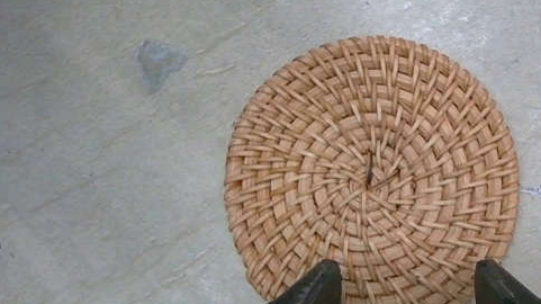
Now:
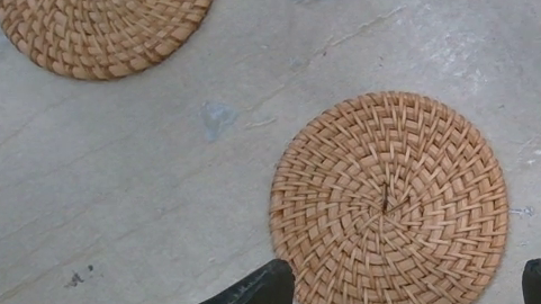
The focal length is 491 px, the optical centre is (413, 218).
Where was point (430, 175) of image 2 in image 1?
[425, 143]
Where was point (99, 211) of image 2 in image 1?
[8, 174]
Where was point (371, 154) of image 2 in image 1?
[353, 115]
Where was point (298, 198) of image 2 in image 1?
[261, 167]
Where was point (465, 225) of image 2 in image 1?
[466, 206]
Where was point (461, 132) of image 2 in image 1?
[466, 91]
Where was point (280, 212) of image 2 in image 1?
[238, 183]
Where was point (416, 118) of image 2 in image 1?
[410, 72]
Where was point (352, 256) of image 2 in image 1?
[327, 240]
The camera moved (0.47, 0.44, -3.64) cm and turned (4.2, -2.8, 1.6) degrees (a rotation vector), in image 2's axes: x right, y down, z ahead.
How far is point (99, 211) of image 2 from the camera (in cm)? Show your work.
Same point in image 1: (8, 174)
Lens distortion: too large to triangulate
Estimated depth: about 21.0 cm
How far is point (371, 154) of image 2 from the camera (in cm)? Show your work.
Same point in image 1: (353, 115)
Lens distortion: small
Without the rotation = (353, 115) rotated by (-4.2, 2.8, -1.6) degrees = (376, 154)
Disparity in x = 376 - 371 = 5 px, too small to triangulate
Estimated depth: about 20.2 cm
